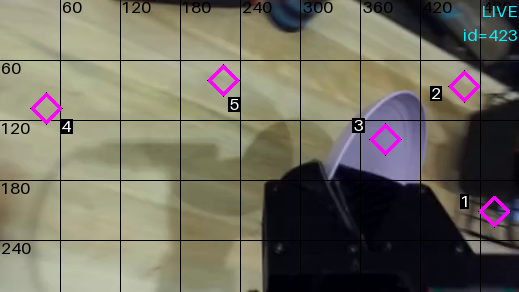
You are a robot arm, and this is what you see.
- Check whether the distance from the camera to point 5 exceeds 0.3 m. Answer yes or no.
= yes
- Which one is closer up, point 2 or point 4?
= point 4
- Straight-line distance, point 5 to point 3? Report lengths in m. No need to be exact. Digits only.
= 0.26
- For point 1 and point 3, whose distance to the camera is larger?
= point 1
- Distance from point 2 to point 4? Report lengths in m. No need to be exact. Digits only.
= 0.70
